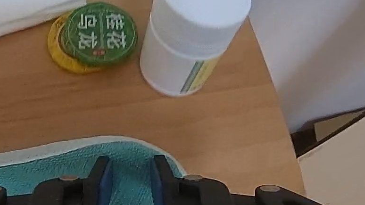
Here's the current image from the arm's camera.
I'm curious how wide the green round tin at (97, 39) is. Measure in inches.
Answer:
1.7
